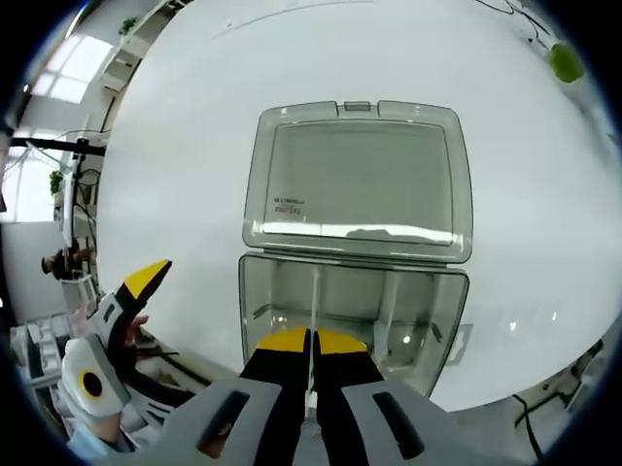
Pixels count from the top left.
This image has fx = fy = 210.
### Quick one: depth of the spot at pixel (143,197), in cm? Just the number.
25.1

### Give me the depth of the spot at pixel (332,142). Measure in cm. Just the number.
14.4

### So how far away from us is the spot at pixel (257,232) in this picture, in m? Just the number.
0.151

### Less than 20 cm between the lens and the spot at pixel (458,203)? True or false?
true

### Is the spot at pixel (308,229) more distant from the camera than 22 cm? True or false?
false

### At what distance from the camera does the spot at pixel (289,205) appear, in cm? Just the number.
15.0

